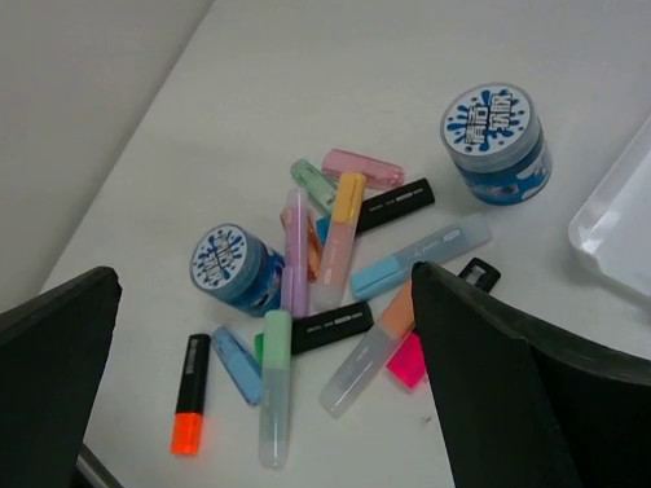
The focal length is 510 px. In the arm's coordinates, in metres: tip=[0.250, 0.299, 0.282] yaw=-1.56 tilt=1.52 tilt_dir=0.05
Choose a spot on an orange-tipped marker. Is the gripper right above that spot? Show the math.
Orange-tipped marker: pixel (188, 412)
Going straight down, the gripper lands at: (495, 438)
Offset right in the image: about -0.245 m
Offset up in the image: about 0.049 m
Image right, in the arm's axes = (cos(yaw), sin(yaw)) = (cos(-1.56), sin(-1.56)) = (0.011, -1.000)
Image up, in the arm's axes = (-sin(yaw), cos(yaw)) = (1.000, 0.011)
Move = offset right * image right + offset up * image up = -0.245 * (0.011, -1.000) + 0.049 * (1.000, 0.011) = (0.046, 0.246) m
Target = tip + move = (0.250, 0.299) + (0.046, 0.246) = (0.296, 0.545) m
Length of the move = sqrt(0.046^2 + 0.246^2) = 0.250 m
Lined up (within 0.02 m)? 0.250 >= 0.02, so no
